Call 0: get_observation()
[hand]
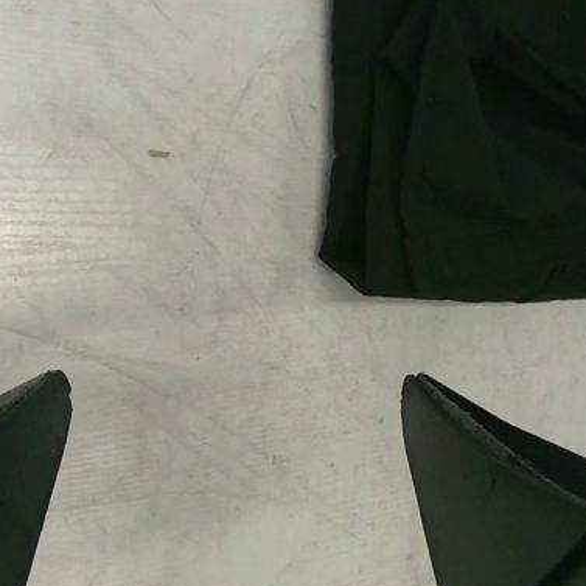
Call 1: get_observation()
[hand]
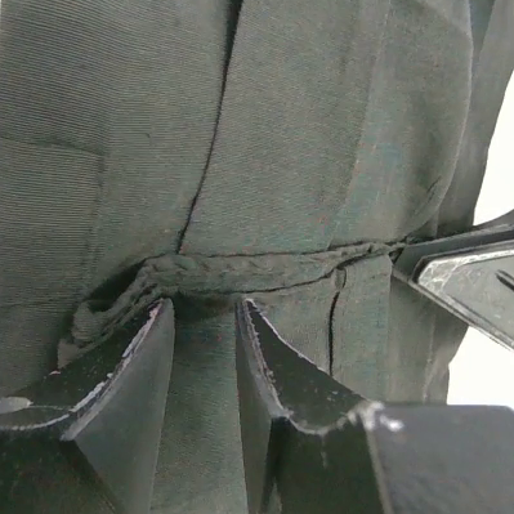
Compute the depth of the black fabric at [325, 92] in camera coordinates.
157 mm
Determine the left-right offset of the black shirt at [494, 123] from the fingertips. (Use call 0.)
125 mm to the right
